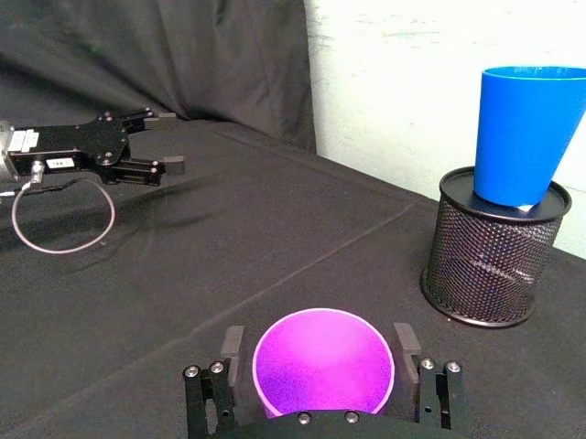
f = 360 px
For this image, determine the depth of point (486, 375). In centimetres, please. Leave out the unit.
=> 23.8
Which sits further from the lens, point (476, 86) or point (507, 107)?
=> point (476, 86)
Between point (298, 60) and point (468, 186), what's closest to the camera?
=> point (468, 186)
Point (150, 28) — depth in centimetres? Leave out the unit.
=> 67.6
what depth is point (245, 46) at
In centimetres, please. Leave out the unit.
=> 71.6
Point (507, 107) is how far from point (298, 60) in centimetres? Leave out the unit.
=> 62.8
Checking: how far is point (150, 28) from point (245, 46) in centimetres? Leave out the unit.
=> 18.0
Work out how far point (476, 86) is from point (486, 375). In centimetres, please. Leave out the unit.
=> 54.3
